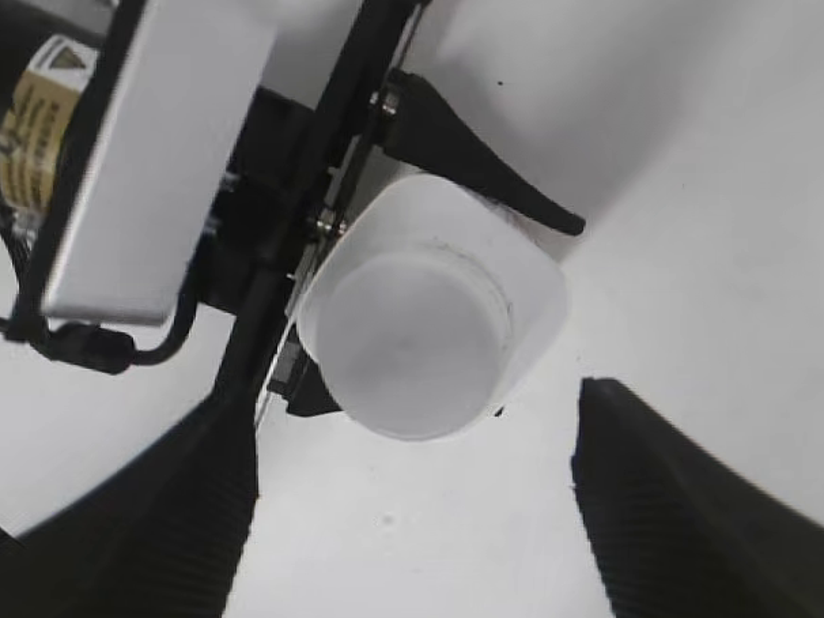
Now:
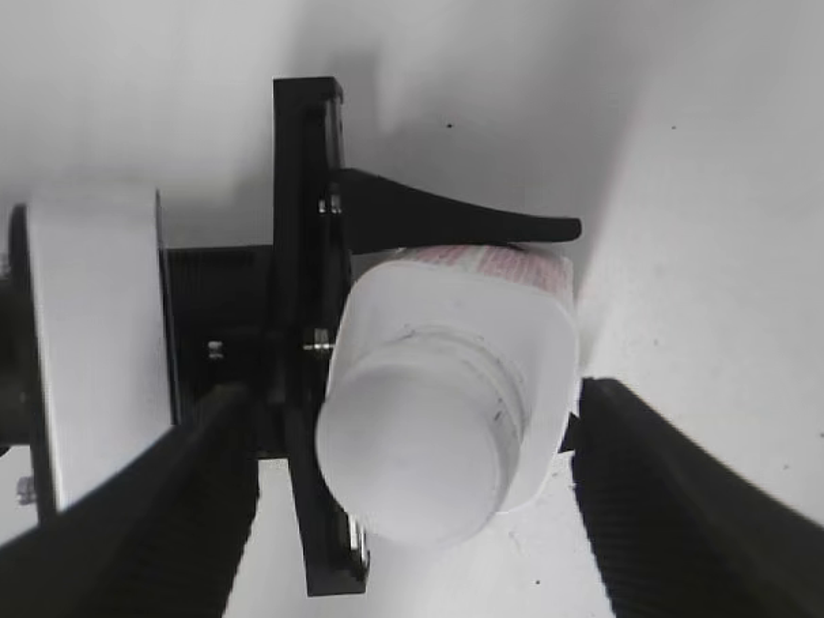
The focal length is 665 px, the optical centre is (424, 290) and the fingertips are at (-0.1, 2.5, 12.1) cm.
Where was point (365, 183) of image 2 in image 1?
[430, 98]
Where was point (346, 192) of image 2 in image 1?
[407, 97]
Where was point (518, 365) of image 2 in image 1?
[519, 318]
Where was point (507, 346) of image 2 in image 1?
[517, 297]
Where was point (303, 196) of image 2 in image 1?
[361, 80]
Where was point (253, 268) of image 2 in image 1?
[286, 124]
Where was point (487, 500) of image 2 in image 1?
[463, 417]
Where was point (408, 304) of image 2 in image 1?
[445, 221]
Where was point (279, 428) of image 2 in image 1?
[248, 282]
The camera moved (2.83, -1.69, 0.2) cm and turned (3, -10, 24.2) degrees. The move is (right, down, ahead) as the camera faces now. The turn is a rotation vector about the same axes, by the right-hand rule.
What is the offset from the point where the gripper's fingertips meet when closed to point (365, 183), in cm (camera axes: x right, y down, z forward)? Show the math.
In image 1: (430, 98)
Lens distortion: small
Without the rotation = (430, 98) rotated by (-3, 10, -24.2) degrees = (471, 123)
Parallax in x = 471 - 365 = 106 px
Pixels from centre = 471 - 424 = 47 px
Depth = (focal length × move right - pixels from centre × move ahead) / parallax = (665 × 2.83 - 47 × 0.2) / 106 = (1881.95 - 9.4) / 106 = 1872.55 / 106 = 17.7 cm
Right of the camera = (x - centre x) × depth / focal length = (365 - 424) × 17.7 / 665 = -1.6 cm
Down from the camera = (y - centre y) × depth / focal length = (183 - 290) × 17.7 / 665 = -2.8 cm
From the fingertips = (right, down, depth) - fingertips = (-1.6, -2.8, 17.7) - (-0.1, 2.5, 12.1) = (-1.5, -5.3, 5.6) cm
Between the fingers? no
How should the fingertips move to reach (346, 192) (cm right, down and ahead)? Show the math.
In image 1: (407, 97)
Lens distortion: small
Without the rotation = (407, 97) rotated by (-3, 10, -24.2) degrees = (450, 133)
Parallax in x = 450 - 346 = 104 px
Pixels from centre = 450 - 424 = 26 px
Depth = (focal length × move right - pixels from centre × move ahead) / parallax = (665 × 2.83 - 26 × 0.2) / 104 = (1881.95 - 5.2) / 104 = 1876.75 / 104 = 18.0 cm
Right of the camera = (x - centre x) × depth / focal length = (346 - 424) × 18.0 / 665 = -2.1 cm
Down from the camera = (y - centre y) × depth / focal length = (192 - 290) × 18.0 / 665 = -2.7 cm
From the fingertips = (right, down, depth) - fingertips = (-2.1, -2.7, 18.0) - (-0.1, 2.5, 12.1) = (-2.0, -5.2, 5.9) cm
Between the fingers? no
